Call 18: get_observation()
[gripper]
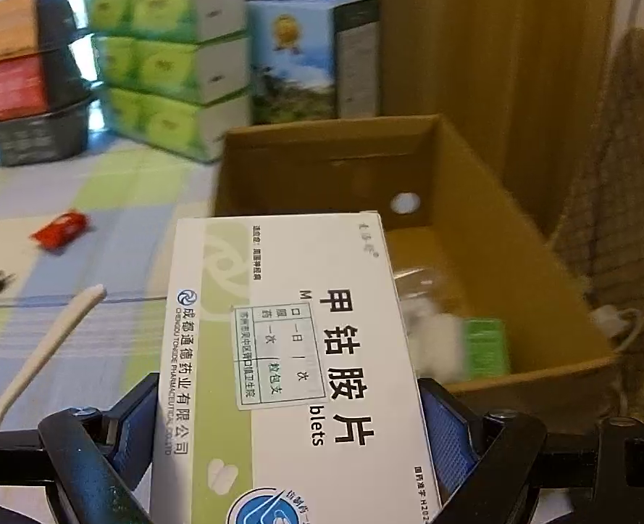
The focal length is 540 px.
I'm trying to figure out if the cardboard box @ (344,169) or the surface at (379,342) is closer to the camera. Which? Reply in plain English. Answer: It's the surface at (379,342).
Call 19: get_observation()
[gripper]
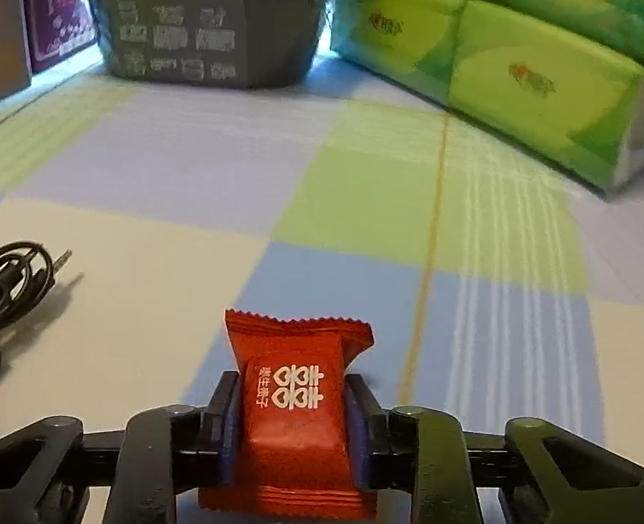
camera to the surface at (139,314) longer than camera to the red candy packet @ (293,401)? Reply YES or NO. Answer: YES
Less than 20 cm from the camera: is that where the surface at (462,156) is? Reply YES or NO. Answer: NO
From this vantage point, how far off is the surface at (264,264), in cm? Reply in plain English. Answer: 22.2 cm or so.
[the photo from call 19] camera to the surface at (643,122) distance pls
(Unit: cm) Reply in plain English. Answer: Looks like 27.1 cm.
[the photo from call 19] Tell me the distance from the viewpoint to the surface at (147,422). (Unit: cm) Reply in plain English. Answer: About 8.9 cm.
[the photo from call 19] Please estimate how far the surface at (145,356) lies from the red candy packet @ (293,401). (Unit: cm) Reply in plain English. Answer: Roughly 7.6 cm.
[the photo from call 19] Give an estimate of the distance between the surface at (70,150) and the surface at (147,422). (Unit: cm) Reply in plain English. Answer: About 24.7 cm apart.
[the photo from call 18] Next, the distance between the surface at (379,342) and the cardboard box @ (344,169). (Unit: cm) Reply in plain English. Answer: Looks like 40.4 cm.
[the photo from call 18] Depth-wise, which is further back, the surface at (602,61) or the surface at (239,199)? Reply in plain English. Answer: The surface at (602,61), it's more distant.
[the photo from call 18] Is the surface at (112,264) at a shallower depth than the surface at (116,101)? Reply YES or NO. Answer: YES
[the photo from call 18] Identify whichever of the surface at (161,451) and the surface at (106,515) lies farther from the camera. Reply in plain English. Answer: The surface at (161,451) is deeper.
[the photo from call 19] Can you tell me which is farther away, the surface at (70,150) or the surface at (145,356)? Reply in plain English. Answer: My answer is the surface at (70,150).
